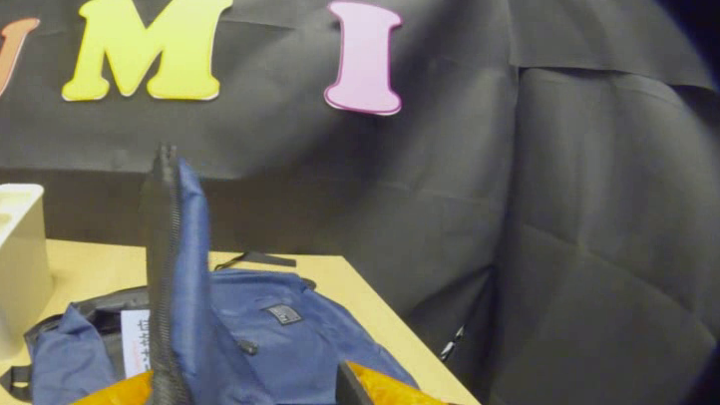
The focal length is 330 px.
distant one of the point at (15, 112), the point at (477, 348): The point at (477, 348).
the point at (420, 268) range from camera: 83 cm.
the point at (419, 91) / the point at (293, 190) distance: 39 cm.
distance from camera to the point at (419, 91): 71 cm.
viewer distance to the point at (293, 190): 69 cm.
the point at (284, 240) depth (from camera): 72 cm.
